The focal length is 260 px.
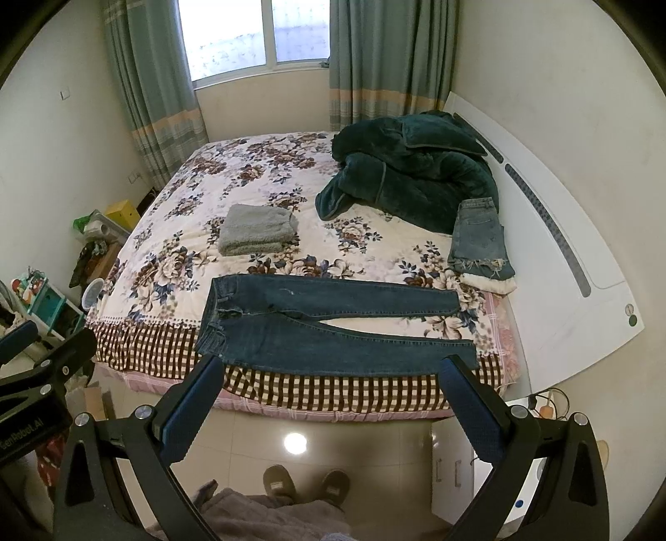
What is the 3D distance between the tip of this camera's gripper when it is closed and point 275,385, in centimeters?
62.2

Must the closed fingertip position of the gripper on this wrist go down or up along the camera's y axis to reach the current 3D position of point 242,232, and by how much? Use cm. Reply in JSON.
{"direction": "up", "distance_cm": 22.2}

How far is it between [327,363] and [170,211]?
3.903ft

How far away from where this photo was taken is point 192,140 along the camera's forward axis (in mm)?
1852

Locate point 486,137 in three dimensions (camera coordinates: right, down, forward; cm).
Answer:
(82.0, -75.7, 100.4)

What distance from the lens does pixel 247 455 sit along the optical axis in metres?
0.886

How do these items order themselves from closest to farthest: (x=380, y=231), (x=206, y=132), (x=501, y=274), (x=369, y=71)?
(x=501, y=274) → (x=380, y=231) → (x=369, y=71) → (x=206, y=132)

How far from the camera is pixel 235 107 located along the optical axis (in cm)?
167.7

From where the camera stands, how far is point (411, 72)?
1.314 metres

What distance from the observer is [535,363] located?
63.4cm

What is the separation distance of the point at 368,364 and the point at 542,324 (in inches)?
24.59

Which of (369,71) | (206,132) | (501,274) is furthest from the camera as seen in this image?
(206,132)

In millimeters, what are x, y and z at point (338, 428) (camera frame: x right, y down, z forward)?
(33, 643, 977)

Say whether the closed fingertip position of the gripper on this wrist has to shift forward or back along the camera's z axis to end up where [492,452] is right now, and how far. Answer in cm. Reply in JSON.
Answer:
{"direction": "back", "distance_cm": 6.7}

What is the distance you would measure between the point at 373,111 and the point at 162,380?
2074mm

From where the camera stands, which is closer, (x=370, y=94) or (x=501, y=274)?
(x=501, y=274)

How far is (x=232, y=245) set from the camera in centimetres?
91.9

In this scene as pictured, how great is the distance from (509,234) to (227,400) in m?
1.218

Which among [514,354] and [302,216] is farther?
[302,216]

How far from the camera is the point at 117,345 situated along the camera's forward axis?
0.706m

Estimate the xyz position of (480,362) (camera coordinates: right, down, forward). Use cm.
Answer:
(47.8, 26.2, 68.7)

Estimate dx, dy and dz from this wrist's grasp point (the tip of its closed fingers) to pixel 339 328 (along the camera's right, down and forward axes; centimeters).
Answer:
(2.3, 11.0, 65.0)

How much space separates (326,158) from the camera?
1.413m

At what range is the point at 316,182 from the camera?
126.2 centimetres

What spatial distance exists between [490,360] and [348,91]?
1.875 m

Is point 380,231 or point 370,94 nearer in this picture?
point 380,231

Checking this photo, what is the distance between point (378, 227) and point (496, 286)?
1.806 feet
